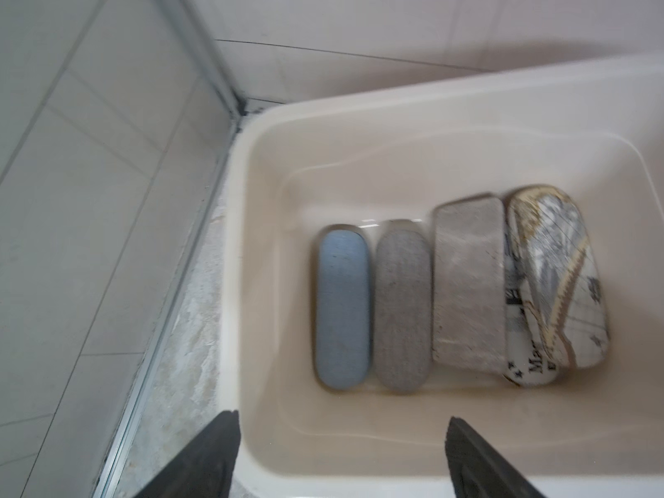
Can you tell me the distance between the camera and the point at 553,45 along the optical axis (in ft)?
0.850

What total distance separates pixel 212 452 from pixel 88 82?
0.355 metres

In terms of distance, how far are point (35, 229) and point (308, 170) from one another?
9.86 inches

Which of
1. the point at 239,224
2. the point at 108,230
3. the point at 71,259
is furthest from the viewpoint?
the point at 108,230

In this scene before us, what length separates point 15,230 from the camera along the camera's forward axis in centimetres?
25.0

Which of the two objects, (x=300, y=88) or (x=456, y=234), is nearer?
(x=456, y=234)

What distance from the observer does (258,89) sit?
1.416 feet

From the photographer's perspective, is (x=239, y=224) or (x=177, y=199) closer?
(x=239, y=224)

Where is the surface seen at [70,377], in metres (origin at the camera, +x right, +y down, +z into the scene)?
(-0.285, 0.131, 0.312)

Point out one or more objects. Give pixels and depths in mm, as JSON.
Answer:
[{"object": "cream storage box", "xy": [233, 302], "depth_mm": 173}]

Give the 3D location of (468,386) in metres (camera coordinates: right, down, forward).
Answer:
(0.144, 0.136, 0.279)

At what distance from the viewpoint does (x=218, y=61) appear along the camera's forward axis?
0.400 m

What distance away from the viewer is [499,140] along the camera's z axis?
0.222 metres

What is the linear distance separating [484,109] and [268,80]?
320 millimetres

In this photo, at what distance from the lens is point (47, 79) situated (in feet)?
0.841

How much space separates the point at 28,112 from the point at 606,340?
0.516 metres

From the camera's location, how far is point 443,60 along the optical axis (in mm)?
304

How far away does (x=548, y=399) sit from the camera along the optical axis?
8.98 inches
